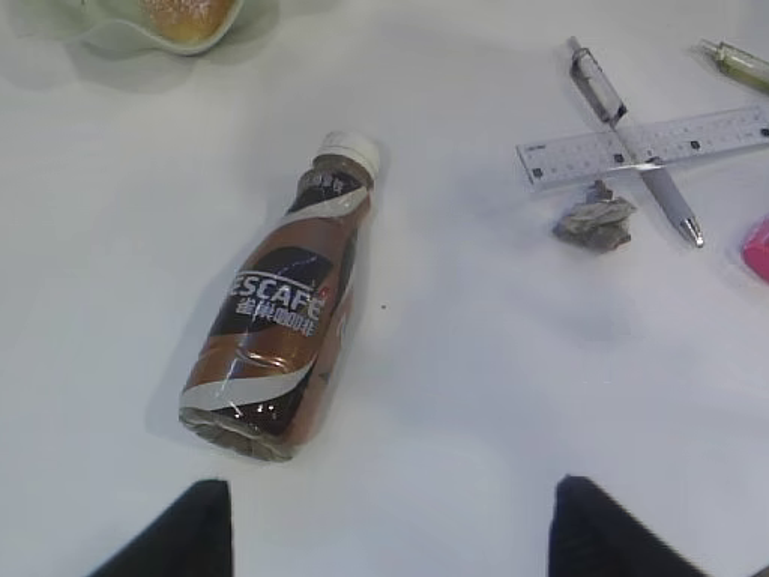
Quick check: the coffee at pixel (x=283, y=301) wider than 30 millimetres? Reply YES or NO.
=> YES
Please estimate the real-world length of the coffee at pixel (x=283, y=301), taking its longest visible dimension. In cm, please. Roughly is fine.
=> approx. 17 centimetres
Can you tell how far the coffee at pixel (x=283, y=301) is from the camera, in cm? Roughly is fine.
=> approx. 32 centimetres
